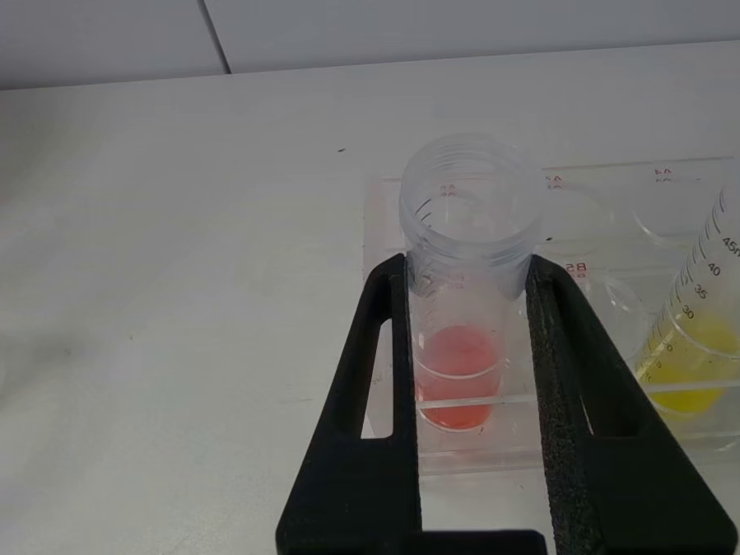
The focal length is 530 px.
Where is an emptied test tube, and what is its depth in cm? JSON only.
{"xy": [458, 286], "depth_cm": 11.9}
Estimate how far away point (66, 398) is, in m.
0.22
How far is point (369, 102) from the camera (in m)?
0.32
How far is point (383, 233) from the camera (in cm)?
26.4
